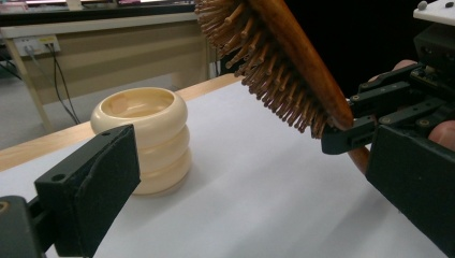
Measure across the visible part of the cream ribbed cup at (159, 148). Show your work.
Real size ≈ 13.1 cm
Endpoints: (123, 92), (181, 181)
Size in the image = √((181 − 123)² + (181 − 92)²) = 106 px
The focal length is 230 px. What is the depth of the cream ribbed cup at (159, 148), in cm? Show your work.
Distance from the camera = focal length × real size ÷ size in the image = 230 × 13.1 ÷ 106 = 28.4 cm
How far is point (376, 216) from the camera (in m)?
0.25
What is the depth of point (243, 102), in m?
0.48
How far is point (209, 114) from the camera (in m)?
0.44
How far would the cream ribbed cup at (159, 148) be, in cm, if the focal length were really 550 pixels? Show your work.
Distance from the camera = focal length × real size ÷ size in the image = 550 × 13.1 ÷ 106 = 68.0 cm
